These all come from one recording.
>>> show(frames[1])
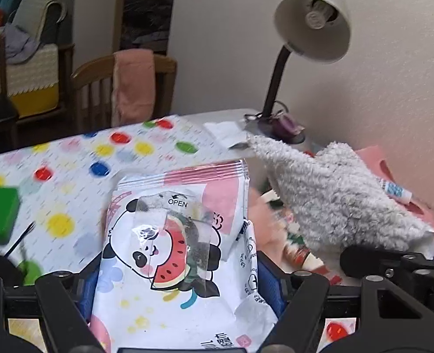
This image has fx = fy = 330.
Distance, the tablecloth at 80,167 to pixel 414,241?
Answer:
Roughly 56.6 cm.
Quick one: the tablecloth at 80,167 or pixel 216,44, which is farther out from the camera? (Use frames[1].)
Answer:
Pixel 216,44.
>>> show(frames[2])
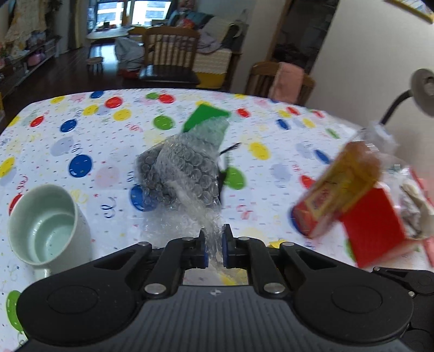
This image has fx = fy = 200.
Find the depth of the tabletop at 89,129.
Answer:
Roughly 32.6 cm.
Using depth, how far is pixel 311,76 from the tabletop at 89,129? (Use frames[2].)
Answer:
Roughly 120.1 cm.
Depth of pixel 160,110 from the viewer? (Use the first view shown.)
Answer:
Roughly 132.8 cm.
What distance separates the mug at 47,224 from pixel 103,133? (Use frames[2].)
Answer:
Roughly 20.6 cm.
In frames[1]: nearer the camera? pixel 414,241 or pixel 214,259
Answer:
Pixel 214,259.
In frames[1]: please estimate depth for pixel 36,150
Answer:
Roughly 59.5 cm.
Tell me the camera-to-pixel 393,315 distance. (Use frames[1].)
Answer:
Roughly 7.9 cm.
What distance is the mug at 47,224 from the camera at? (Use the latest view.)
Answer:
Roughly 17.3 cm.
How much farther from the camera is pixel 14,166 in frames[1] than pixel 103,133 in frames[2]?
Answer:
21.8 cm.
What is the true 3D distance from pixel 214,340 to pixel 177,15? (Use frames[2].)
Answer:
Roughly 436.7 cm.
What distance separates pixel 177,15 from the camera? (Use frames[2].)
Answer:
Roughly 290.1 cm.
